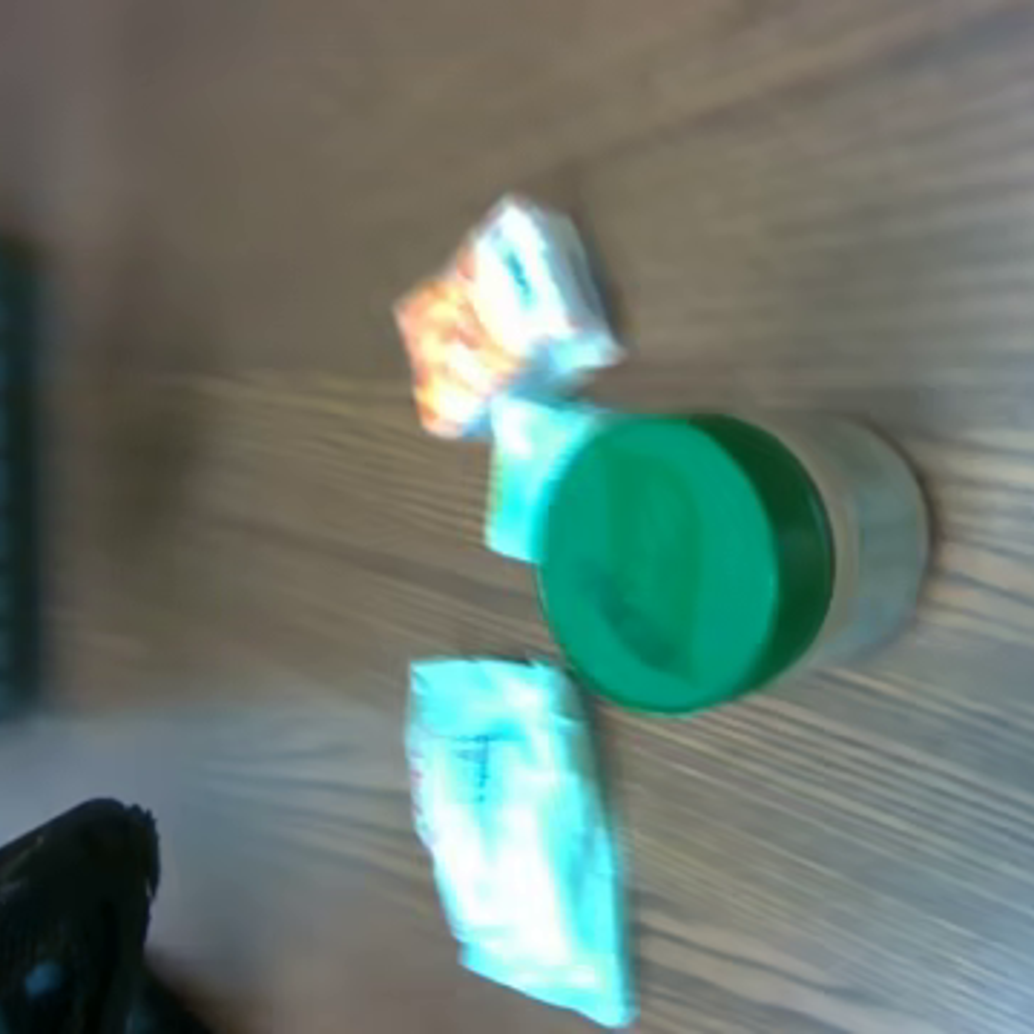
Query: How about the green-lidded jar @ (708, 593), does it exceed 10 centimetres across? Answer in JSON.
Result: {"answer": false}
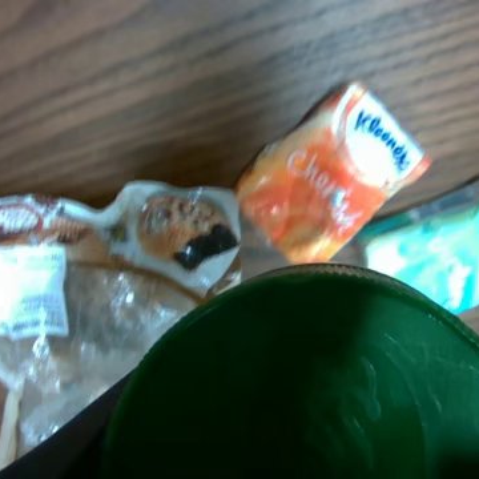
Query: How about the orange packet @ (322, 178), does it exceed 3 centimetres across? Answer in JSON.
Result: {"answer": true}
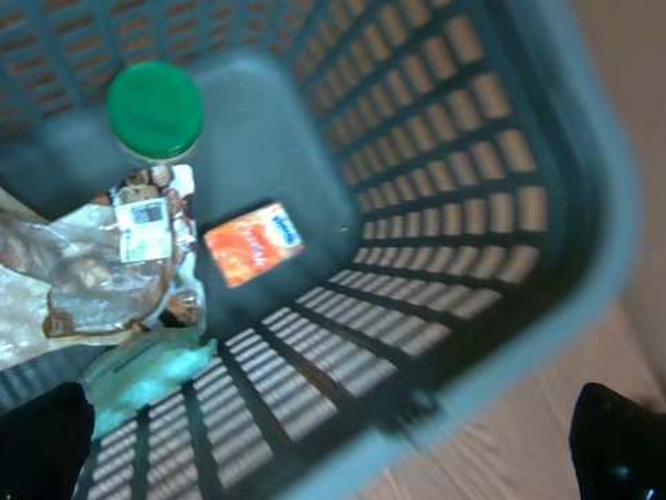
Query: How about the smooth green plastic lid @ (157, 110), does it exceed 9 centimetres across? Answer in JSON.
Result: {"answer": false}
